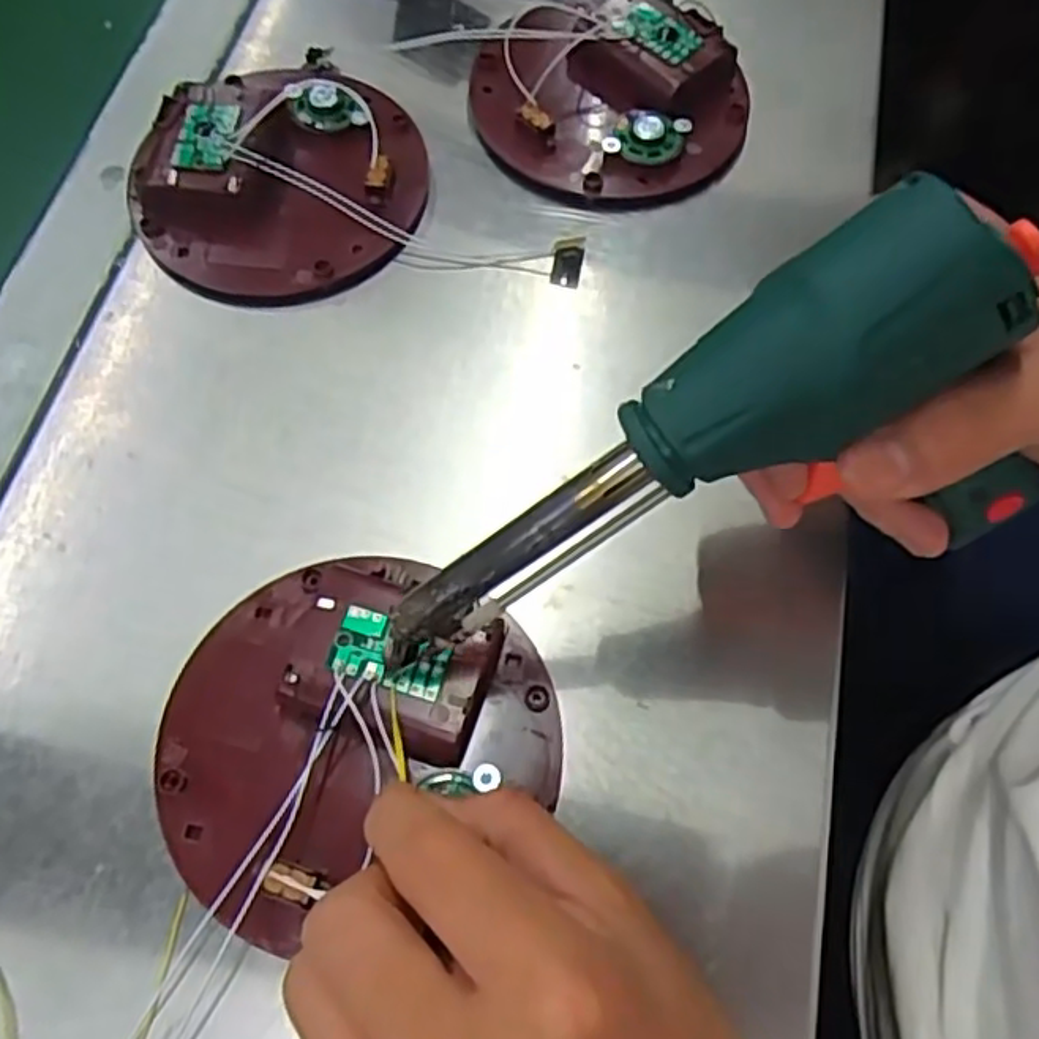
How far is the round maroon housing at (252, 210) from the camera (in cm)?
36.4
